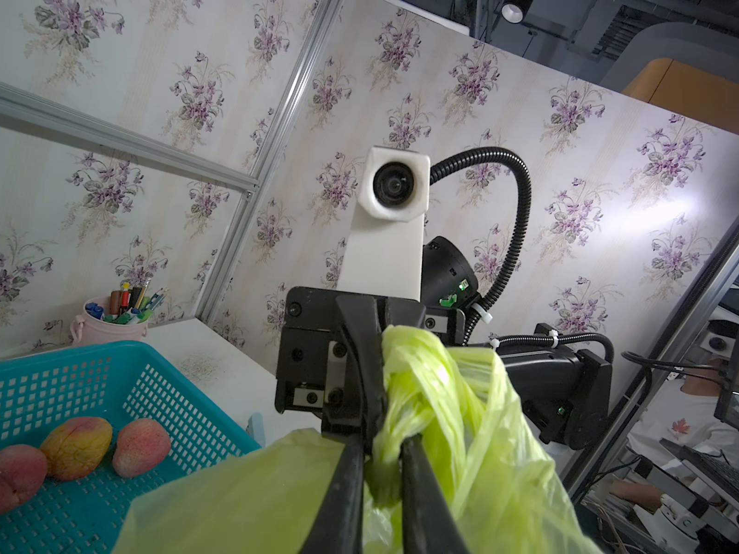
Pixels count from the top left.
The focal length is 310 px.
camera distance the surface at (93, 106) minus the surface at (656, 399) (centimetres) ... -9.9
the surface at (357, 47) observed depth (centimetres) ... 80.7
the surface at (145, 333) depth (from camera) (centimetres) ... 62.0
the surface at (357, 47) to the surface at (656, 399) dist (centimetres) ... 102.6
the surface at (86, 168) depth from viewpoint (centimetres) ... 54.5
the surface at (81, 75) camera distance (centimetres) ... 48.1
